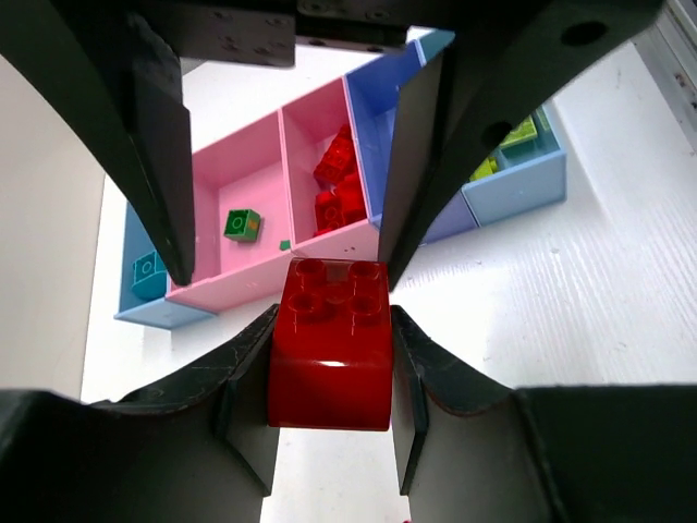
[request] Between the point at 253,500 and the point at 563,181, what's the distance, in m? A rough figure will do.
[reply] 0.32 m
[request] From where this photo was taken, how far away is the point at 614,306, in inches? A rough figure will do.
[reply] Roughly 12 in.
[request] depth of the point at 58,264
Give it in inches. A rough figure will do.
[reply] It's about 22 in away.
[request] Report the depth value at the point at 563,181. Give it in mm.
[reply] 326 mm or so.
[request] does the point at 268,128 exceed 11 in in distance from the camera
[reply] yes
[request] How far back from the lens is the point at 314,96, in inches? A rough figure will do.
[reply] I'd estimate 17 in.
